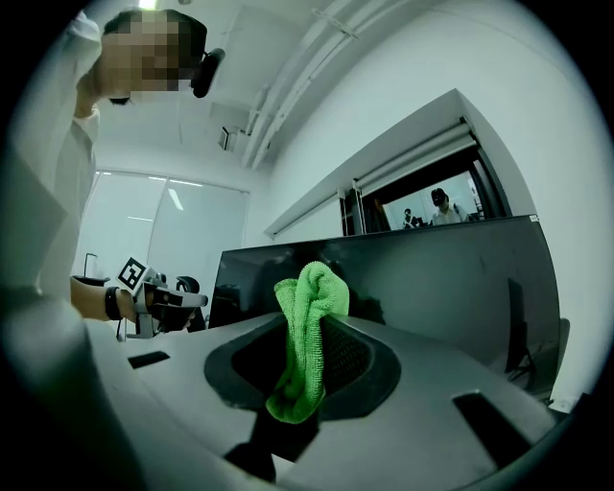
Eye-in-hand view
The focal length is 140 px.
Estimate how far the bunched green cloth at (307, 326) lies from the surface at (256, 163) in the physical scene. My estimate is 92.7 inches.
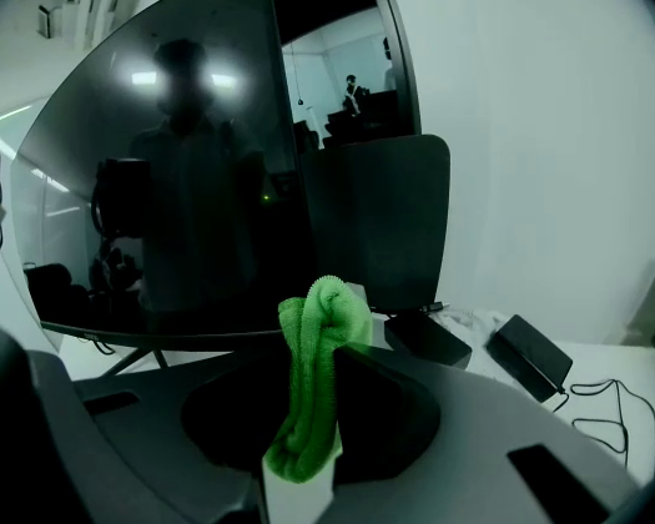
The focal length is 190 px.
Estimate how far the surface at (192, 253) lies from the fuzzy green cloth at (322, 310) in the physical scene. My estimate is 4.3 inches.
